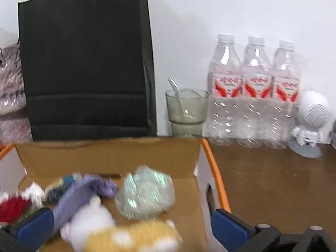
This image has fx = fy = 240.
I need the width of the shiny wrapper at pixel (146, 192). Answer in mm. About 65mm
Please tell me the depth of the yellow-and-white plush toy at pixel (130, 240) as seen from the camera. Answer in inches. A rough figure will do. About 9in
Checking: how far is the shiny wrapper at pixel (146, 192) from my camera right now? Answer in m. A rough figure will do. About 0.28m
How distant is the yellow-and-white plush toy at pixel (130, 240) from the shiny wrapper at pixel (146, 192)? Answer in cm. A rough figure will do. About 8cm
